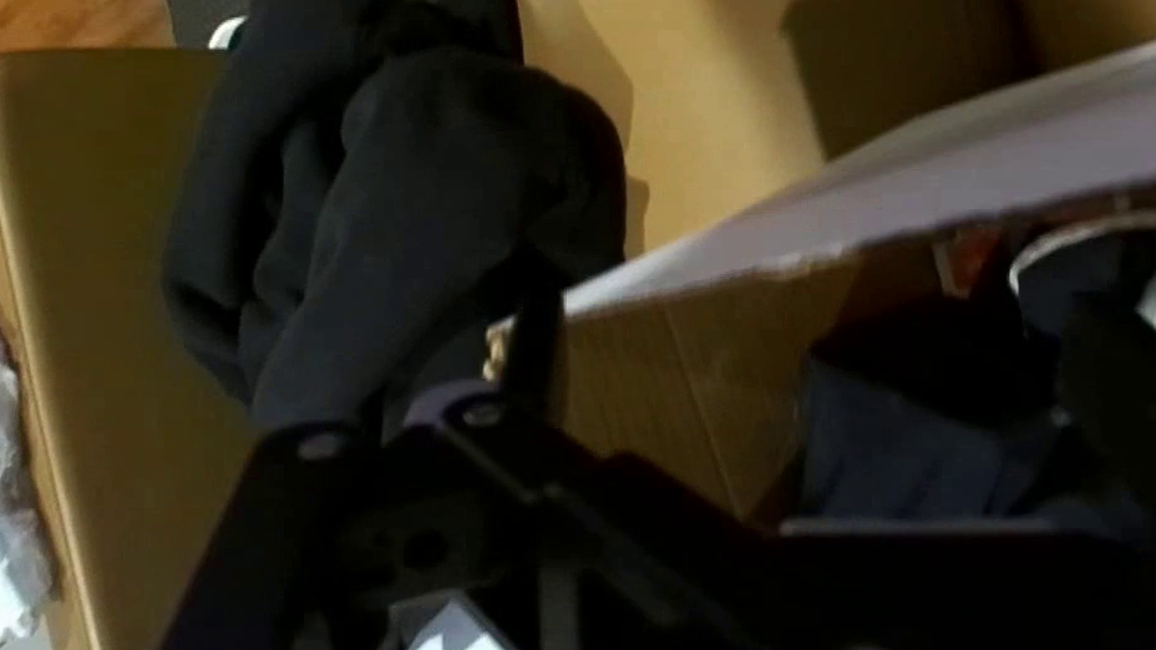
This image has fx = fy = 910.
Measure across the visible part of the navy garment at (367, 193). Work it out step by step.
True size ≈ 26.4 cm
Edge pixels: (181, 190), (623, 199)
Apparent size = √((623 − 181)² + (199 − 190)²) = 442 px
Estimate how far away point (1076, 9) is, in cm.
39.8
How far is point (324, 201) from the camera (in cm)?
48.5
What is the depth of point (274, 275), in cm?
53.6
